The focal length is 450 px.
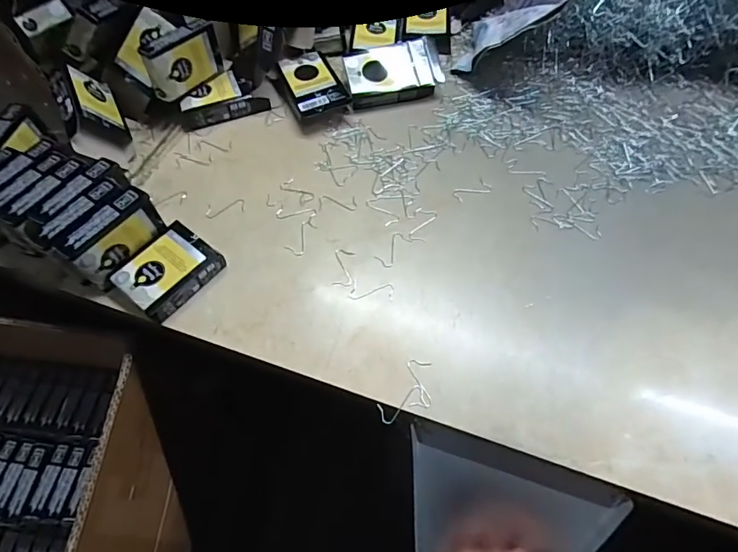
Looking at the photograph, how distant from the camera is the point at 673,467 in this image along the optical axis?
291 mm

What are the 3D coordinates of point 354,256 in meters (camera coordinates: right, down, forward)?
(-0.013, -0.017, 0.382)

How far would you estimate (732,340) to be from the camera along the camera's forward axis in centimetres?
33.7

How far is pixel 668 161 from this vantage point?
424 millimetres

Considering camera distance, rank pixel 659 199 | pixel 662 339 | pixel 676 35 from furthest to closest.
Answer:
pixel 676 35 > pixel 659 199 > pixel 662 339

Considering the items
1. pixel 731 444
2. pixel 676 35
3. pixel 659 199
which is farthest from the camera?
pixel 676 35

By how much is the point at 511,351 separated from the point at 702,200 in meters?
0.237

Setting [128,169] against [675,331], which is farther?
[128,169]

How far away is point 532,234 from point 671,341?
13.2 cm

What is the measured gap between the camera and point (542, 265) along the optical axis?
37.5 cm

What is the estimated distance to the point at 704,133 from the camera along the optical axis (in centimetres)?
44.2

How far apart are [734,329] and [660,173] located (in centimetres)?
15.4

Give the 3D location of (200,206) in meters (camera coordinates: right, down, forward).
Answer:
(-0.154, -0.064, 0.411)

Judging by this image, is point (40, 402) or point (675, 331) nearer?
point (675, 331)

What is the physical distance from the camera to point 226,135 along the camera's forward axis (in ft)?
1.505

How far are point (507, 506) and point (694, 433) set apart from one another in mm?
136

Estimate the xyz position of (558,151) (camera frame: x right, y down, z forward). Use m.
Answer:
(0.183, -0.121, 0.437)

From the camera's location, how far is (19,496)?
446 mm

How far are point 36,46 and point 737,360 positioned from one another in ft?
2.160

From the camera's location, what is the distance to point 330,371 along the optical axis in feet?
1.093

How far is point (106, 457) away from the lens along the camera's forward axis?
35.3 cm

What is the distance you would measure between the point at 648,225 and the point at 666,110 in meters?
0.156

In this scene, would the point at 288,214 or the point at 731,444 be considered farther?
the point at 288,214
